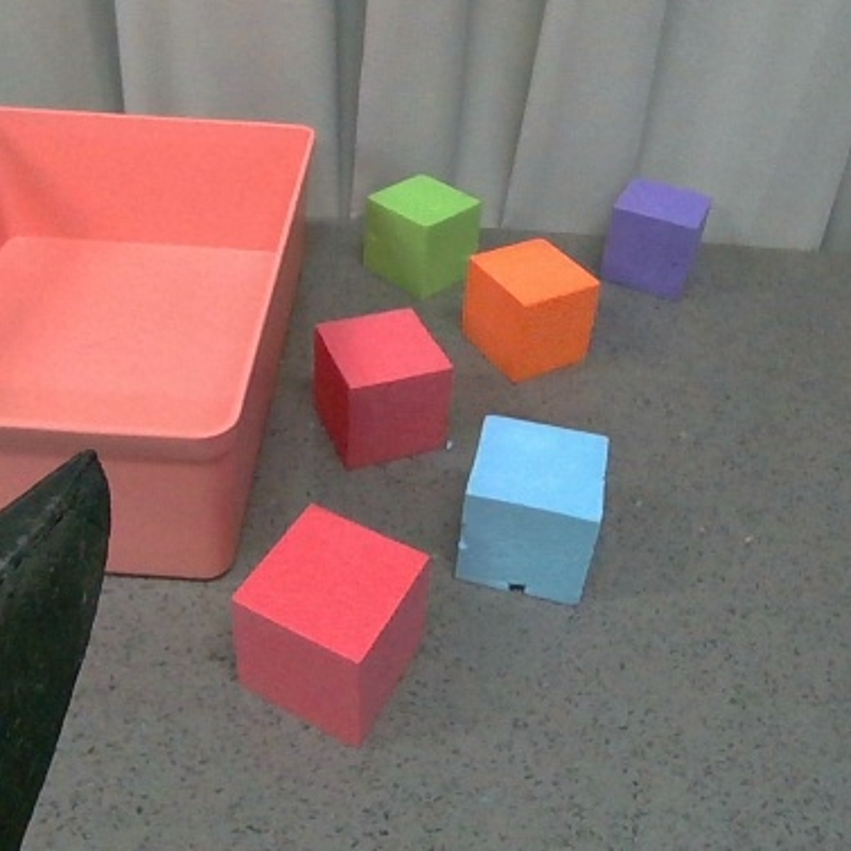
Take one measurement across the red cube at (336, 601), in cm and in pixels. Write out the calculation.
Physical span ≈ 7.9 cm
Edge pixels: (280, 704), (374, 534)
Apparent span = sqrt((374 - 280)^2 + (704 - 534)^2) = 194 px
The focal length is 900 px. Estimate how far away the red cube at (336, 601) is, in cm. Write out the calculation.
Distance = focal length * physical span / apparent span = 900 * 7.9 / 194 = 36.6 cm
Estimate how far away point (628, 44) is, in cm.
66.0
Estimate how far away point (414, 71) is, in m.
0.679
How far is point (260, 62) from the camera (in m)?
0.690
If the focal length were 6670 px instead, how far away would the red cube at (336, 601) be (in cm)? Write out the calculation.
Distance = focal length * physical span / apparent span = 6670 * 7.9 / 194 = 271.6 cm
